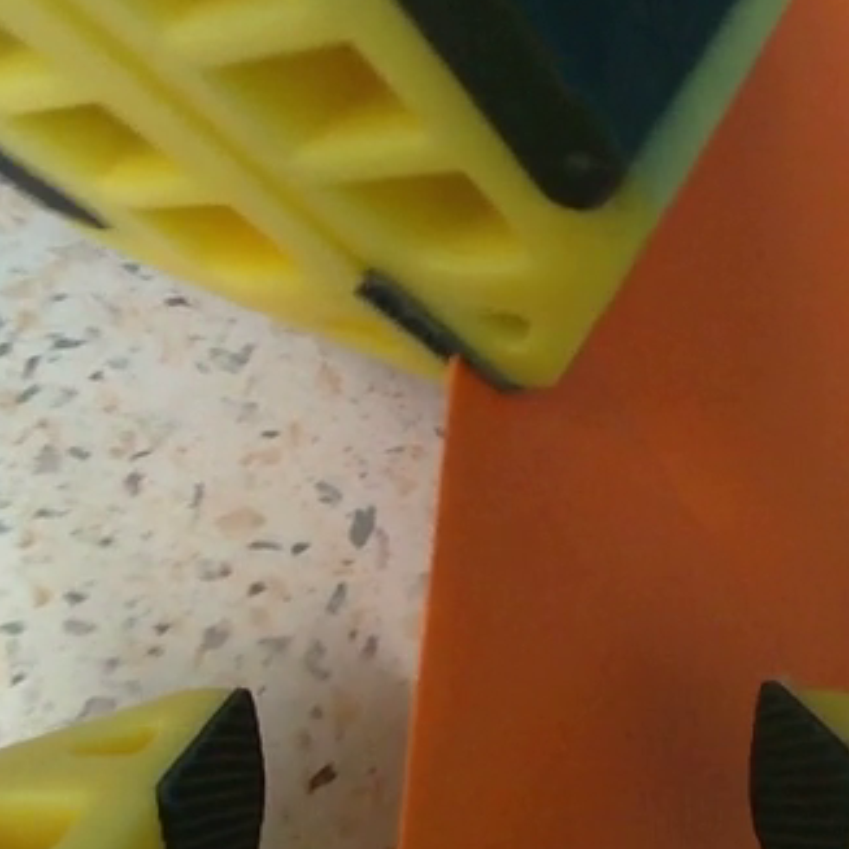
Distance from the claw tips to the orange paper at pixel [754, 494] is estimated at 4.7 cm.
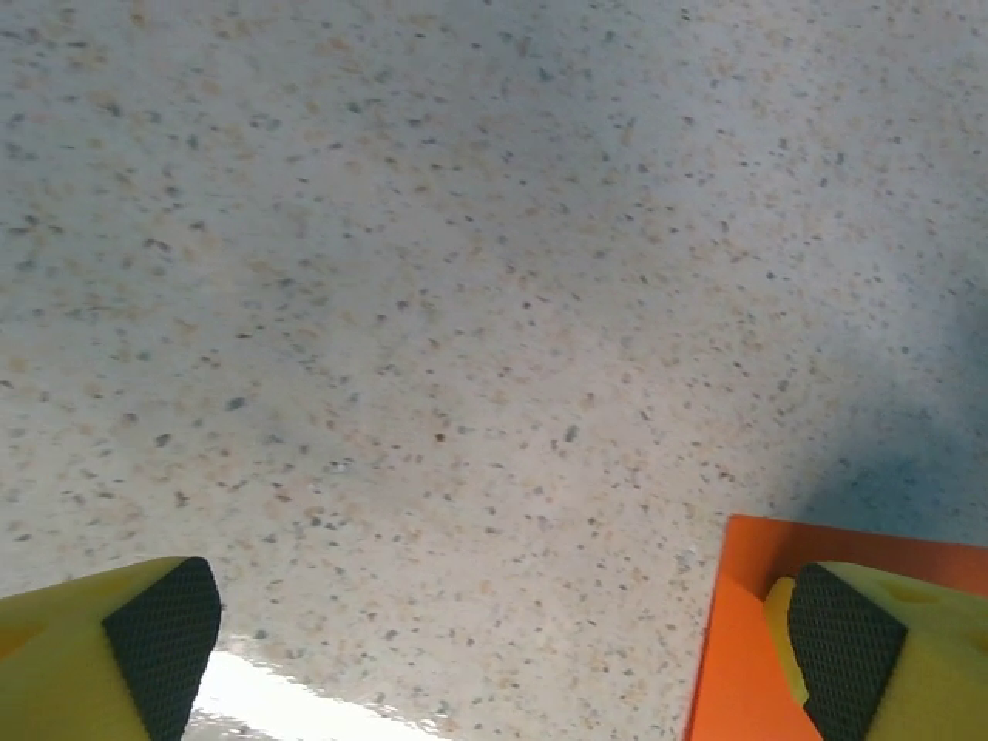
Distance from the claw tips to the white glint is estimated at 10.5 cm.
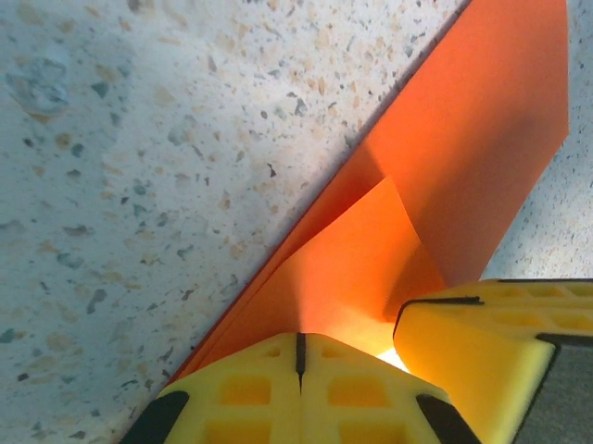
Distance from the claw tips to the creased orange paper sheet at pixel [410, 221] is estimated at 5.3 cm.
